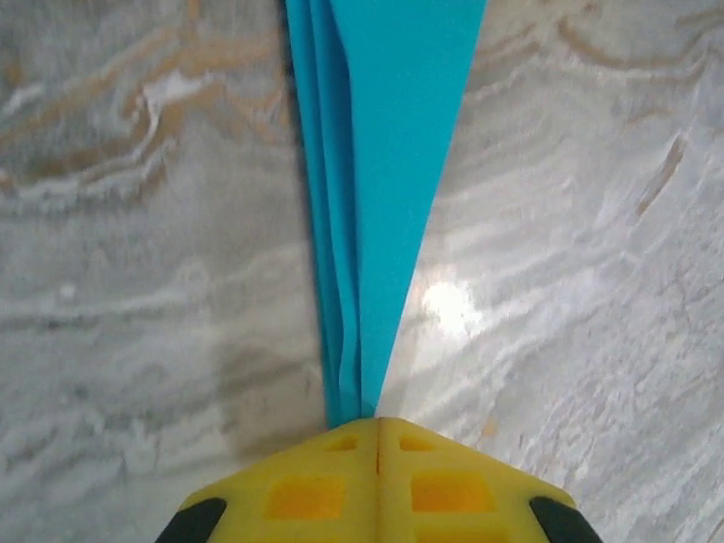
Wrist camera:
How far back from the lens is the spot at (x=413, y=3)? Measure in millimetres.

I'd say 82 millimeters.

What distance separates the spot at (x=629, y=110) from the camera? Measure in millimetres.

Around 112 millimeters.

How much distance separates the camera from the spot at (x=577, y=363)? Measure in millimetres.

Depth: 118 millimeters.

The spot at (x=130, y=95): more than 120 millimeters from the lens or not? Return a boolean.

False

